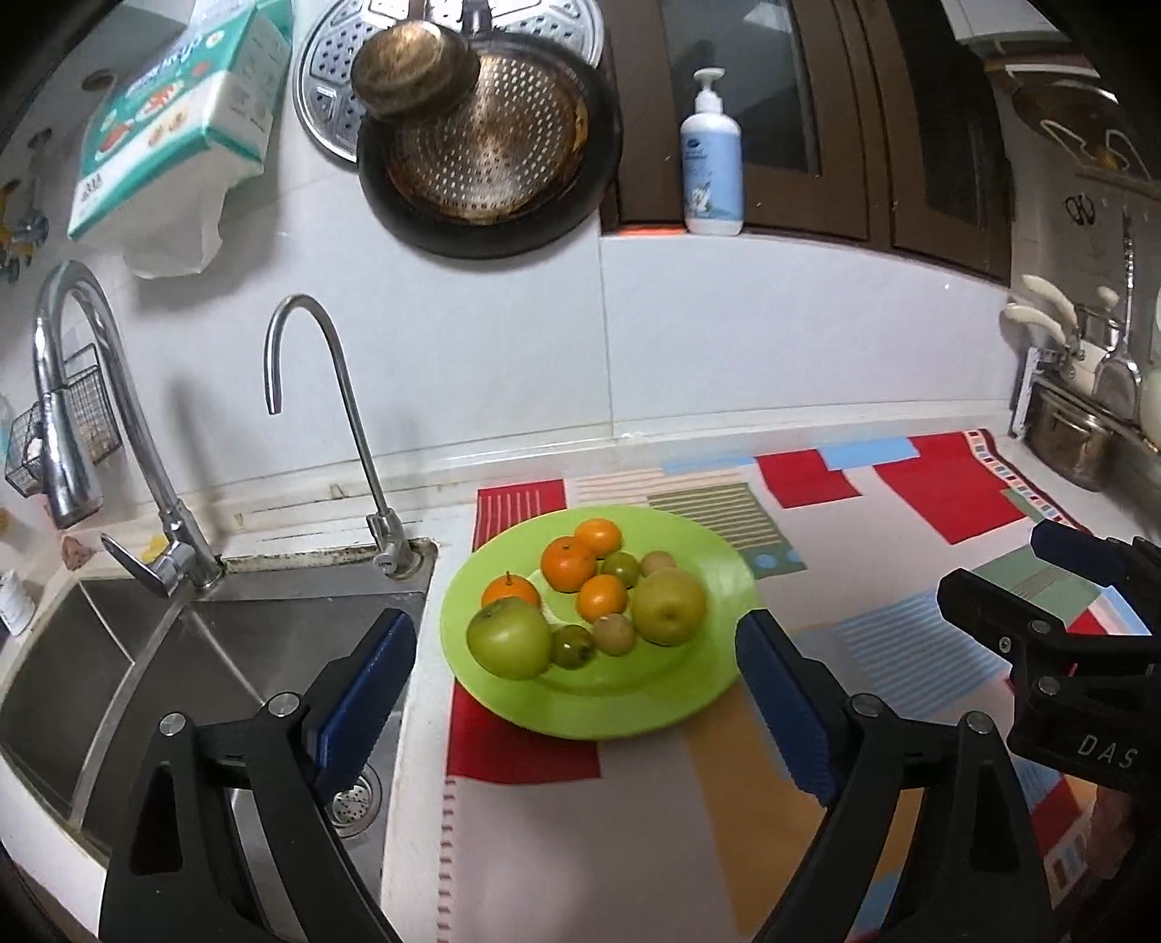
**Which way would you flick the tap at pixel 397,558, left or right from the camera's view, to shrink its gap to the soap bottle at pixel 711,136?**
Right.

**To make the tap as far from the camera as the large green fruit at pixel 509,636, which way would the tap need to move, toward the camera or away from the camera?**
Toward the camera.

**In a depth map where nearer surfaces are rendered brighter, which of the tap or the large green fruit at pixel 509,636 would appear brighter?**
The large green fruit.

**If the image is covered over from the bottom upward, is the tap hidden before the soap bottle at pixel 711,136?**
Yes.

**Sweeping across the picture rightward, which of the tap or the soap bottle at pixel 711,136 gets touched last?**
The soap bottle.

